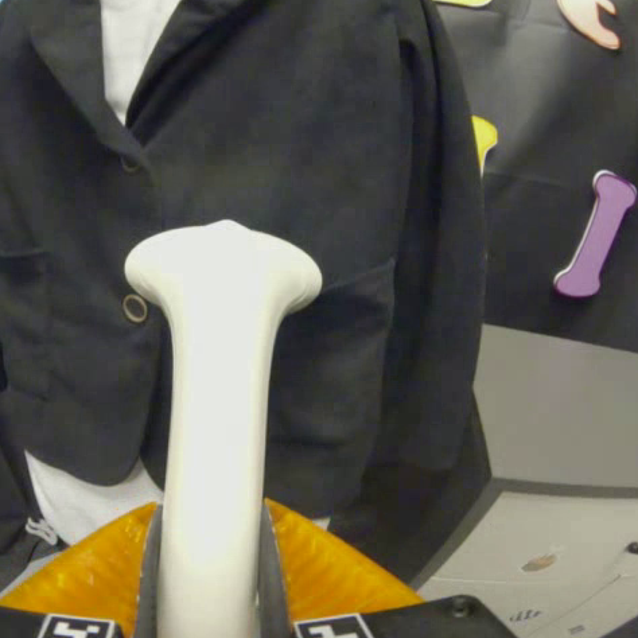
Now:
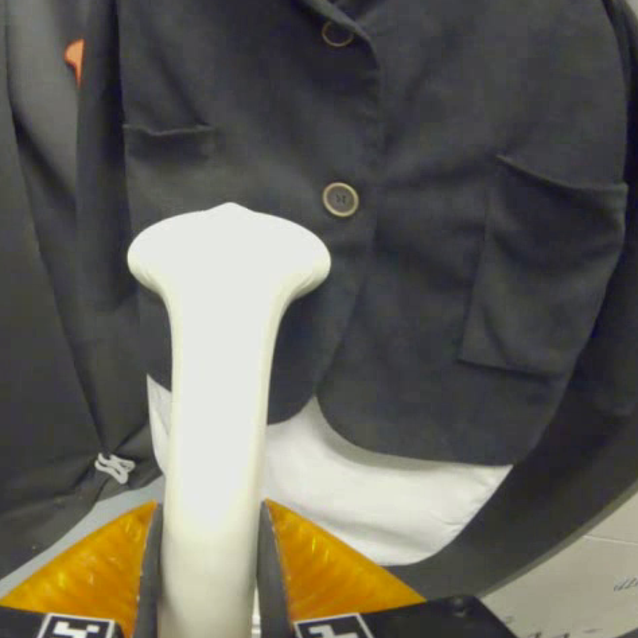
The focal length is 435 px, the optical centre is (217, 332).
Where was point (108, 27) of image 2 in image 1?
out of view
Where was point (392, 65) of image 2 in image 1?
[167, 187]
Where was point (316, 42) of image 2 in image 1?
[117, 169]
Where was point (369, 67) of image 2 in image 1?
[150, 192]
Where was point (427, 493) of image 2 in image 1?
hidden
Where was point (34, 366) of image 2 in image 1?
out of view
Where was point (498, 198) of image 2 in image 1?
hidden
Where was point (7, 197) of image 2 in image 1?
out of view
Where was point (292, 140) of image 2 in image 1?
[98, 258]
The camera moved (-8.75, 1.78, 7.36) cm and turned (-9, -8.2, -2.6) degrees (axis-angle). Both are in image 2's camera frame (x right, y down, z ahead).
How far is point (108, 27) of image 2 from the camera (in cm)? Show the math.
Match in image 1: out of view, so can't triangulate
Depth by eye ≈ 27.0 cm
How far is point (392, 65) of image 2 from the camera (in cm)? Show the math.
Match in image 1: (167, 187)
Lens distortion: too large to triangulate
Depth by eye ≈ 18.6 cm
